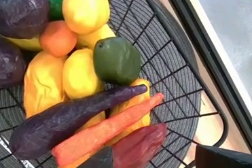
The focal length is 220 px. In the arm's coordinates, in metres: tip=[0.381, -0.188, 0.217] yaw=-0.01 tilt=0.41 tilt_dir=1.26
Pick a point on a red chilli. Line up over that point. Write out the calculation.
Red chilli: pixel (141, 147)
Where the gripper would land: (127, 136)
Gap right in the picture ≈ 0.017 m
Gap up in the picture ≈ -0.013 m
Picture right, in the arm's axes = (cos(yaw), sin(yaw)) = (cos(-0.01), sin(-0.01)) = (1.000, -0.010)
Picture up, in the arm's axes = (-sin(yaw), cos(yaw)) = (0.010, 1.000)
Move = gap right × picture right + gap up × picture up = 0.017 × (1.000, -0.010) + (-0.013) × (0.010, 1.000) = (0.017, -0.013) m
Goal = tip + move = (0.381, -0.188) + (0.017, -0.013) = (0.398, -0.201) m
Distance to move = √(0.017² + (-0.013)²) = 0.021 m
Already lined up (within 0.02 m)? 0.021 ≥ 0.02, so no
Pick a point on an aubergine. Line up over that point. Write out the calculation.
Aubergine: pixel (70, 116)
Where the gripper would land: (127, 136)
Gap right in the picture ≈ -0.063 m
Gap up in the picture ≈ 0.022 m
Picture right, in the arm's axes = (cos(yaw), sin(yaw)) = (cos(-0.01), sin(-0.01)) = (1.000, -0.010)
Picture up, in the arm's axes = (-sin(yaw), cos(yaw)) = (0.010, 1.000)
Move = gap right × picture right + gap up × picture up = -0.063 × (1.000, -0.010) + 0.022 × (0.010, 1.000) = (-0.063, 0.023) m
Goal = tip + move = (0.381, -0.188) + (-0.063, 0.023) = (0.318, -0.165) m
Distance to move = √((-0.063)² + 0.023²) = 0.067 m
Already lined up (within 0.02 m)? 0.067 ≥ 0.02, so no
